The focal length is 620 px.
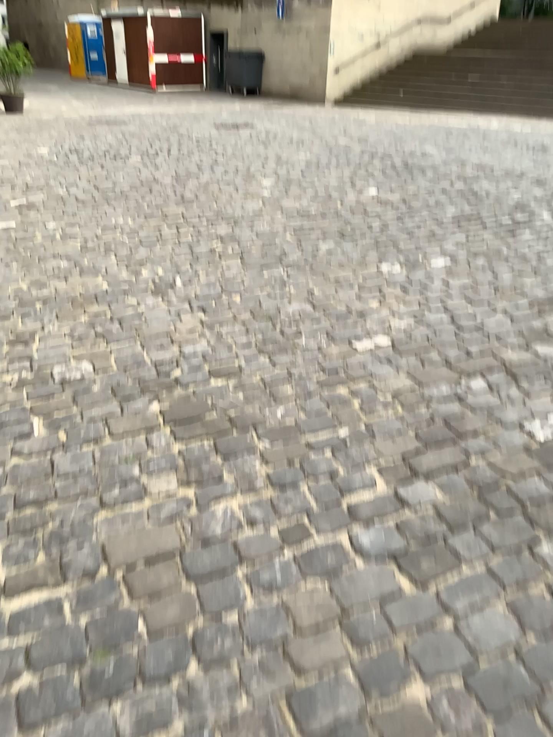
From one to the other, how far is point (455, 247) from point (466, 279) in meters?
0.68

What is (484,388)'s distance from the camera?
2.64 metres

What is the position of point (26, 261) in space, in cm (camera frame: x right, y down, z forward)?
(-166, -69, 405)

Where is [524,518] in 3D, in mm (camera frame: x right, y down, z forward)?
(774, 477, 1933)

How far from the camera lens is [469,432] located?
7.72ft

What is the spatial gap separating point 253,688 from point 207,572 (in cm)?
38

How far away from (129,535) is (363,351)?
1521 millimetres

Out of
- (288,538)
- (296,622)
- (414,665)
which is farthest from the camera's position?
(288,538)

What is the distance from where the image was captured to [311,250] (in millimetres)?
4383

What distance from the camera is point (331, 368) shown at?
282 centimetres

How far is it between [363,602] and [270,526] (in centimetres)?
38

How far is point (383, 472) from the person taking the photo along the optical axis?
2145 millimetres

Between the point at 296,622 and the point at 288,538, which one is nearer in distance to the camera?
the point at 296,622

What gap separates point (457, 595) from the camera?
1.67 metres

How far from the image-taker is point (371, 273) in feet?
13.0

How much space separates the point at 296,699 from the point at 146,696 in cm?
35

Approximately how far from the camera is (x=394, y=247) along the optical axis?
175 inches

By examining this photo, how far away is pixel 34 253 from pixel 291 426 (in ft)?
8.87

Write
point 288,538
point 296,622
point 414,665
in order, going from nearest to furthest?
point 414,665, point 296,622, point 288,538

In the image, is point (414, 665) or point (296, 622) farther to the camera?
point (296, 622)

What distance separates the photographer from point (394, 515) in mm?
1953

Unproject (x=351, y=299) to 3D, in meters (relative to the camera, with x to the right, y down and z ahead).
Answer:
(0.43, -0.39, 3.56)
